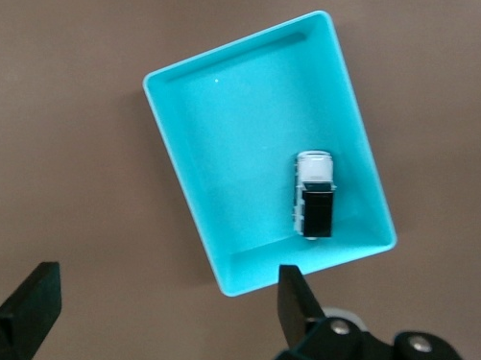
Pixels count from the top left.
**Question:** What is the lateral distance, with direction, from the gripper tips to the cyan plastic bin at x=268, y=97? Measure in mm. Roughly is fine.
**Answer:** right: 122

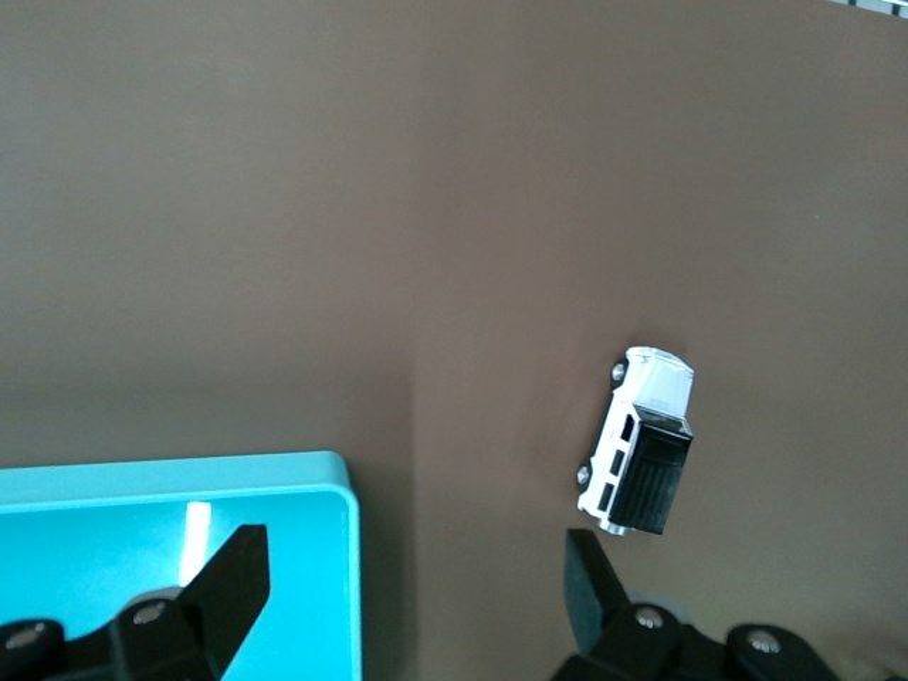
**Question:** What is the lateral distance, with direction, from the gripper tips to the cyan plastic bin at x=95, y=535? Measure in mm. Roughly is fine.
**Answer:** left: 223

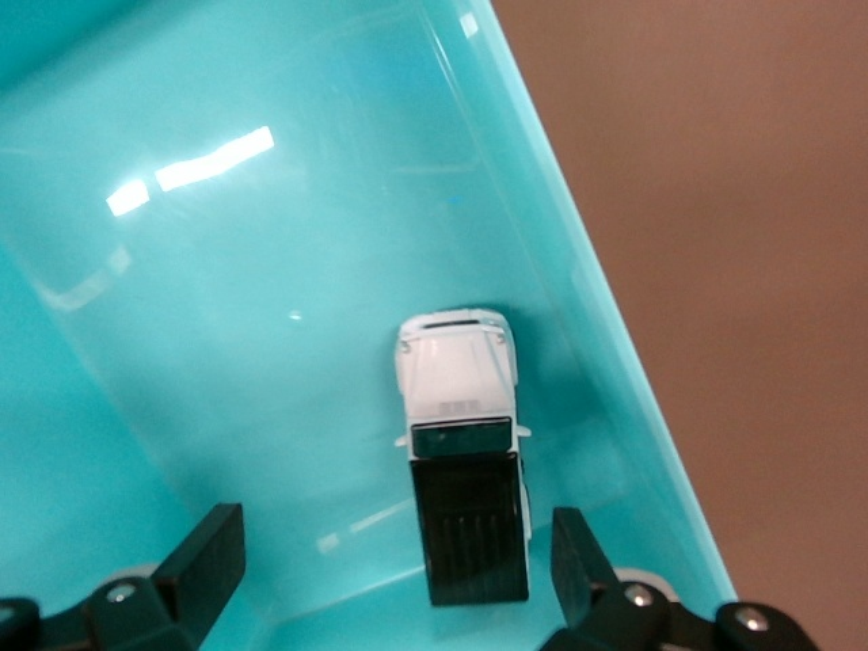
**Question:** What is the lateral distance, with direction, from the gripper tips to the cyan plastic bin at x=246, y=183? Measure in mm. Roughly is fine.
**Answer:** left: 74

